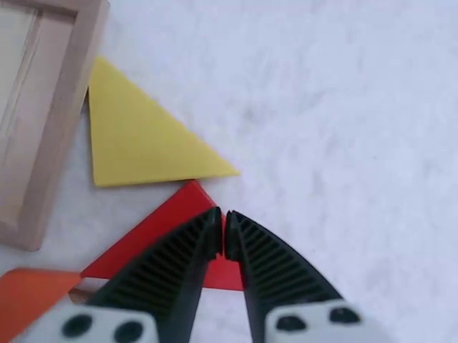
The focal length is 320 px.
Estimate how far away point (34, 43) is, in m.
0.16
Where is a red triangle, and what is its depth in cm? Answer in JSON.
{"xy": [189, 201], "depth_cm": 15.3}
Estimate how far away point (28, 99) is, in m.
0.16
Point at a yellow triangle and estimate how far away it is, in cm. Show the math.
Location: (142, 146)
Edge pixels: (109, 185), (169, 114)
Span in pixels = √((169 - 109)² + (185 - 114)²) = 93 px
True span ≈ 4.4 cm
Distance = focal length · true span / span in pixels = 320 · 4.4 / 93 = 15.1 cm
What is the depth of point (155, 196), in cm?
15.9
